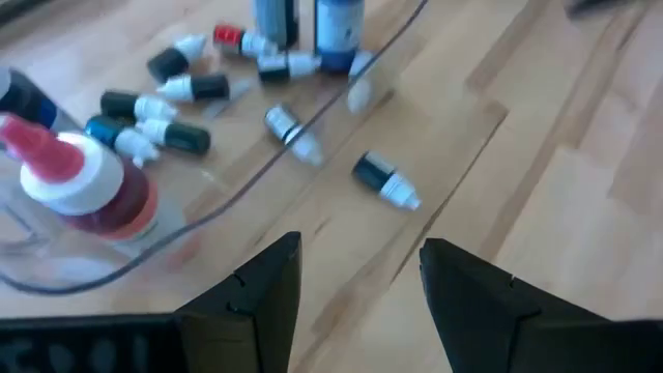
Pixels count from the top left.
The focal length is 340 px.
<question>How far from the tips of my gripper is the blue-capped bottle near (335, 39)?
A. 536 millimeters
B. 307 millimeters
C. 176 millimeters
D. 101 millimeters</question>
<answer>C. 176 millimeters</answer>
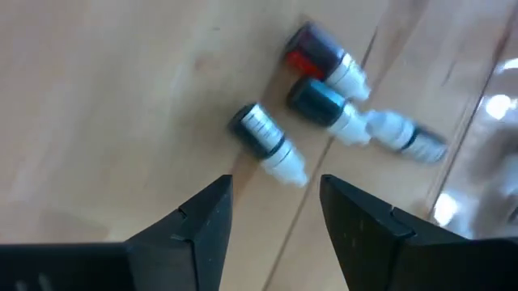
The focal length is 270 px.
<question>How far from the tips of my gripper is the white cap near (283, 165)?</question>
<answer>21 millimeters</answer>
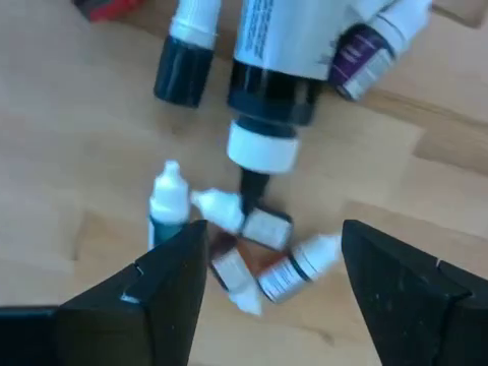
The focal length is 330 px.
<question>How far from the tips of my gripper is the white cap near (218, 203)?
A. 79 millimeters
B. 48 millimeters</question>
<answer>B. 48 millimeters</answer>
